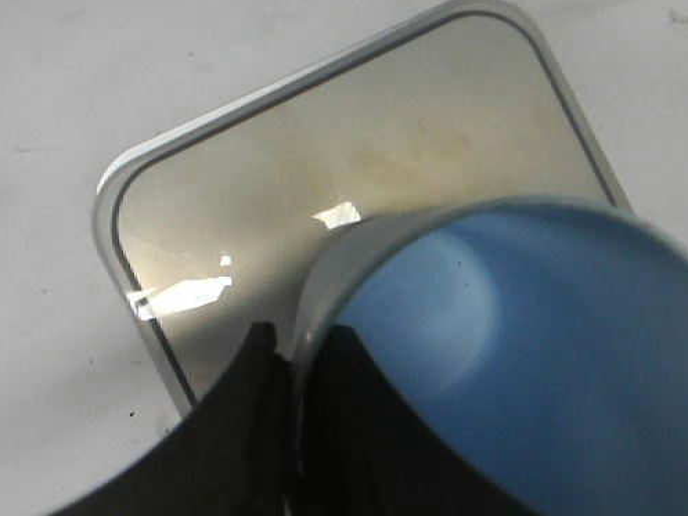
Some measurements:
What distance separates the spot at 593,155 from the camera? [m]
0.201

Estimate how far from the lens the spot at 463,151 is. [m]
0.195

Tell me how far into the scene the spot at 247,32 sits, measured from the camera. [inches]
8.8

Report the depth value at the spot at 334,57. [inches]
8.8

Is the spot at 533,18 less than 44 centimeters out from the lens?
yes

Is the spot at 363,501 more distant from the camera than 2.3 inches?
yes

